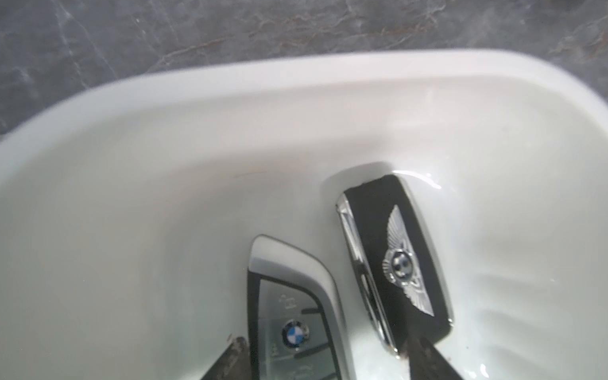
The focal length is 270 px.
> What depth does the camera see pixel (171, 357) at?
11.1 cm from the camera.
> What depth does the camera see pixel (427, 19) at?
12.9 cm from the camera.
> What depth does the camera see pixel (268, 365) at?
9.9 cm from the camera.
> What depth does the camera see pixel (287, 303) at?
10.1 cm from the camera.
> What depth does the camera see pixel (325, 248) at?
11.2 cm from the camera.
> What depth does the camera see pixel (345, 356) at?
10.2 cm from the camera.
